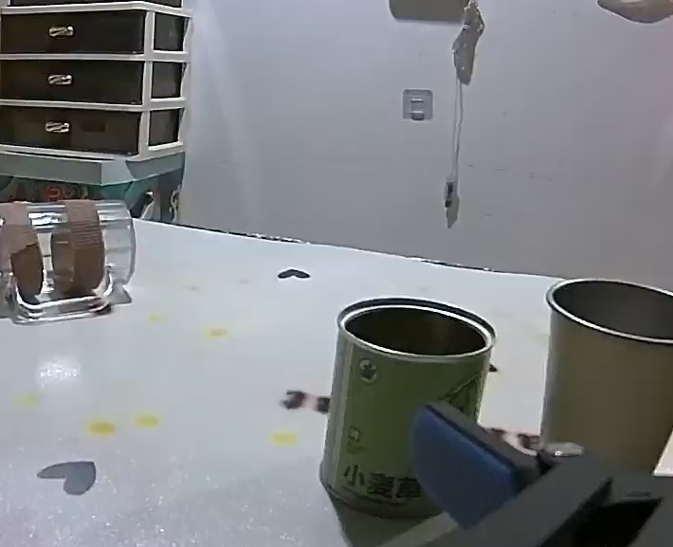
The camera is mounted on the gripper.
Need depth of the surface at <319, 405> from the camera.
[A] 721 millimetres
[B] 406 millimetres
B
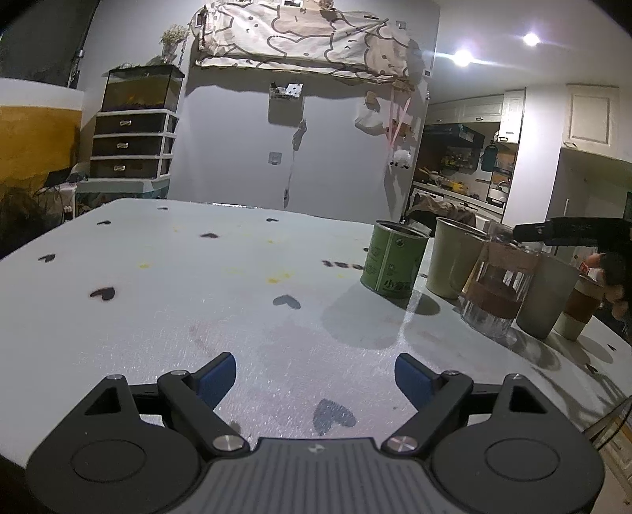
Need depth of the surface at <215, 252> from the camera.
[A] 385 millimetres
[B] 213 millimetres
A
